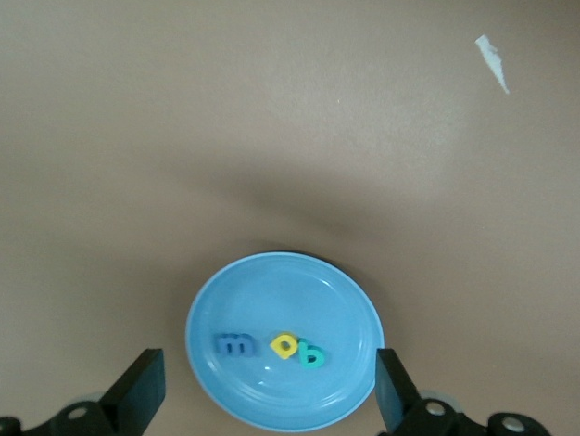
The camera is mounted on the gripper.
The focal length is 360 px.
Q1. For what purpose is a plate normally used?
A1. A plate is normally used for holding or serving food.

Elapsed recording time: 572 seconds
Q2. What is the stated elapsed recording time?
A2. 572 seconds

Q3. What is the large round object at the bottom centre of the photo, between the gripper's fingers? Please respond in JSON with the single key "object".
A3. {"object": "blue plate"}

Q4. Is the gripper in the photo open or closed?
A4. It is open.

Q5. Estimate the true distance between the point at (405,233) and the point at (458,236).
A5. 0.050 m

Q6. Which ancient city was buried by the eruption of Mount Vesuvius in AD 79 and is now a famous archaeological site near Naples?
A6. Pompeii

